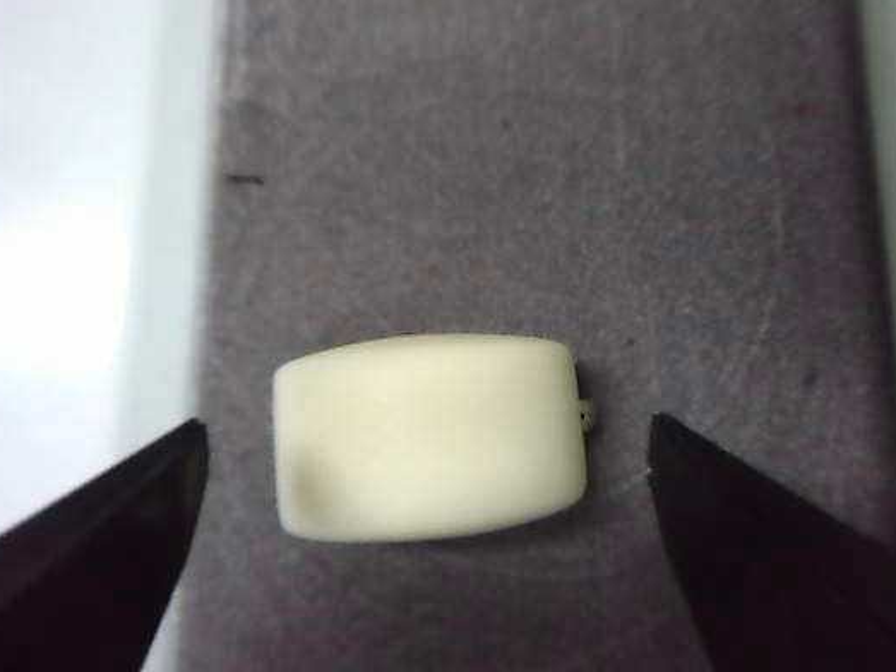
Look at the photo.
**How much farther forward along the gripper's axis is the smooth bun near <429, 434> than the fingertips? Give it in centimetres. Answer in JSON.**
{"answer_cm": 1.0}

